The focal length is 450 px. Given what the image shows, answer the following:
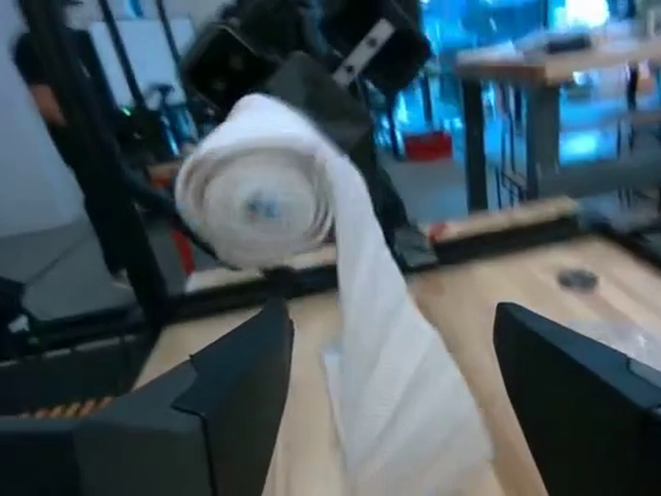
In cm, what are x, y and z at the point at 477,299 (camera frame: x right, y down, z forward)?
(20.7, 7.2, 61.6)

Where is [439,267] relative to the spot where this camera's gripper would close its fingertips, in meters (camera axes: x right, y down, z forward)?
(0.160, 0.015, 0.612)

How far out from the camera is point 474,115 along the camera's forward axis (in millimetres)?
1686

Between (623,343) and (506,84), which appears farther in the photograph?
(506,84)

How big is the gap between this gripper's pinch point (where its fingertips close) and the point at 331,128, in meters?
0.165

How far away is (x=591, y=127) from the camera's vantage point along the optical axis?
1.213m

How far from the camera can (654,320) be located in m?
0.494

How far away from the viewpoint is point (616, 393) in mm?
61

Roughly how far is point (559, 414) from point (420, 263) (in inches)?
25.46

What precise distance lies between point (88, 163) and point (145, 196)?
0.081 meters

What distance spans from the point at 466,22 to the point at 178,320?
4758mm

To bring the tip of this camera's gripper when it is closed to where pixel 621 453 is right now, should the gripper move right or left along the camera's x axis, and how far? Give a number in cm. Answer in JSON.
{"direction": "right", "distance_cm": 2.2}

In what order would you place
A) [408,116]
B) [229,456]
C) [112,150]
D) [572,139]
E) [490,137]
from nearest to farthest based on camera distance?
1. [229,456]
2. [112,150]
3. [572,139]
4. [490,137]
5. [408,116]

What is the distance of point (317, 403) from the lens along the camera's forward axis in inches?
19.69

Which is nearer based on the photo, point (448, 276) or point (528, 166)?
point (448, 276)

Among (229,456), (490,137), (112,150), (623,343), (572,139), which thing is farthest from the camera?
(490,137)

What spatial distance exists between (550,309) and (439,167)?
3.665 meters

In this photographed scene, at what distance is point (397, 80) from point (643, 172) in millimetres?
1241

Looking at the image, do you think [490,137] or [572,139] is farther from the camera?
[490,137]

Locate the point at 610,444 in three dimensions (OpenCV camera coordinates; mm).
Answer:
(41, 29, 63)

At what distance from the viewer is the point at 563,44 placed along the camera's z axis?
1.084 meters

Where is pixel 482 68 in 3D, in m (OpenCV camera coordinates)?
(0.482, -0.568, 1.369)

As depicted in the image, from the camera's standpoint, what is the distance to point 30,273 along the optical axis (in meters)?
3.577

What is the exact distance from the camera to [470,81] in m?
1.604

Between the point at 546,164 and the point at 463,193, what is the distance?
211.2 cm

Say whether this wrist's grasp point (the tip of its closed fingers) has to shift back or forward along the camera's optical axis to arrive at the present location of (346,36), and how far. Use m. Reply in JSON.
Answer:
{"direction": "forward", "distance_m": 0.161}

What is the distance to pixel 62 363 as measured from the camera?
74.0cm
